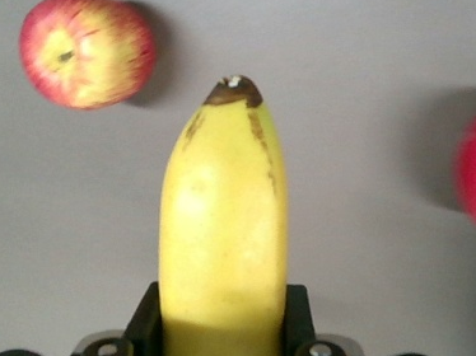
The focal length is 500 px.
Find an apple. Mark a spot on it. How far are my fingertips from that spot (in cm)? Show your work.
Where the fingertips would meet: pixel (226, 327), depth ≈ 16.4 cm
Apple: pixel (88, 52), depth ≈ 27.7 cm
Ahead = object depth - fingertip depth = 27.7 - 16.4 = 11.3 cm
Right of the fingertips ≈ -8.5 cm
Down from the fingertips ≈ -11.2 cm
Total distance = √(ahead² + right² + down²) = √(11.3² + (-8.5)² + (-11.2)²) = 18.0 cm
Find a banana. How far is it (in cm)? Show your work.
Pixel: (223, 200)
Opposite edges: (159, 258), (287, 258)
Size in the image = 287 - 159 = 128 px
Real size ≈ 3.6 cm
Distance = focal length × real size / size in the image = 500 × 3.6 / 128 = 14.1 cm
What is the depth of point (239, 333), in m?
0.133
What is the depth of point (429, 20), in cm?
27.8
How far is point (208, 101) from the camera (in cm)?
14.5
